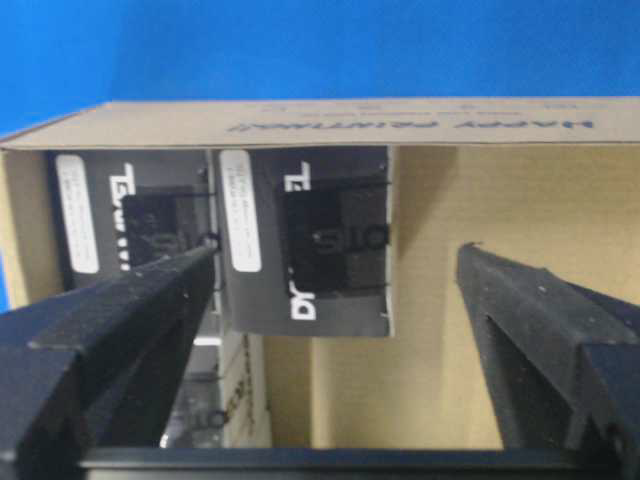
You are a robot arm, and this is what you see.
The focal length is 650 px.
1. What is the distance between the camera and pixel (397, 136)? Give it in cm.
It's roughly 15.9 cm from the lens.
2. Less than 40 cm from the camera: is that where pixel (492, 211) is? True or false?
true
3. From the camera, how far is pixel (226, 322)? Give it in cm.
19.8 cm from the camera.
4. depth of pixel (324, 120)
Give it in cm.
I'd say 18.0 cm.
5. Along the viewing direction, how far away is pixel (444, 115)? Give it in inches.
Around 7.2 in.
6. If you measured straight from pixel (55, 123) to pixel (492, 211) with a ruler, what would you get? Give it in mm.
Approximately 143 mm.
